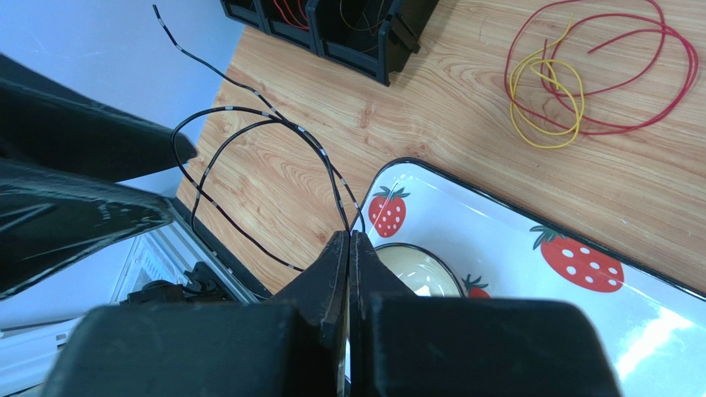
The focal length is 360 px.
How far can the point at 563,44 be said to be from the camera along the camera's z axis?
345mm

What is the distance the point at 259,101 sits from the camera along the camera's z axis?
1.902ft

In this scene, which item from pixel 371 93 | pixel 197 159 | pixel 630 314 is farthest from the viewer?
pixel 197 159

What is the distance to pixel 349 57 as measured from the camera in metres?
0.440

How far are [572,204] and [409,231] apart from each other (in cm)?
16.3

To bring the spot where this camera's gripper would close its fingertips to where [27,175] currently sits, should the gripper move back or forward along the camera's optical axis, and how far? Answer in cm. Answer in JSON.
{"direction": "back", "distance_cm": 3.8}

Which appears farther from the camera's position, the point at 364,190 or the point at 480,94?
the point at 364,190

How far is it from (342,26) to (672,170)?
38.3 cm

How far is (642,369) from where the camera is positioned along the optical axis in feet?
0.935

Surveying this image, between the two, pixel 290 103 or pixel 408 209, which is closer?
pixel 408 209

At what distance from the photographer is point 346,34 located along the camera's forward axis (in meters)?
0.477

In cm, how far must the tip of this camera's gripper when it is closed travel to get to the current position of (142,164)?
9.8

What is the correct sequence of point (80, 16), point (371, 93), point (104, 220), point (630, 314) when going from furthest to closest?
1. point (80, 16)
2. point (371, 93)
3. point (630, 314)
4. point (104, 220)

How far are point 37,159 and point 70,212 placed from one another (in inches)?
2.06

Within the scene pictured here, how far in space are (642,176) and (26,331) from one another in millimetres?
950

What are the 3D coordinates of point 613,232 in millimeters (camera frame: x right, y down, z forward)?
(232, 31, 307)

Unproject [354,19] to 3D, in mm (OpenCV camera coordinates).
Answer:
(8, -238, 473)

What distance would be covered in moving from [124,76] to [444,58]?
0.504m

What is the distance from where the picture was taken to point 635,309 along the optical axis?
291 millimetres

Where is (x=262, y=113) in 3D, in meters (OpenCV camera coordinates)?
(-0.136, -0.132, 0.560)

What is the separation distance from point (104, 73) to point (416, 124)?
0.496 metres

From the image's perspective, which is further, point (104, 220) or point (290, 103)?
point (290, 103)

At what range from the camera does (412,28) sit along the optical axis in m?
0.407

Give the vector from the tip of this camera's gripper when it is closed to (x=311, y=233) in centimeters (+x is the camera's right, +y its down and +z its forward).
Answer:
(-4.9, 3.3, 34.1)

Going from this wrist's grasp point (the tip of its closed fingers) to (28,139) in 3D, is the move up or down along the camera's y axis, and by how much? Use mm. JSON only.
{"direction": "up", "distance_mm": 41}

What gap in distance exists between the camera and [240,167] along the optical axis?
586 mm

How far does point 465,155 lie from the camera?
1.268 ft
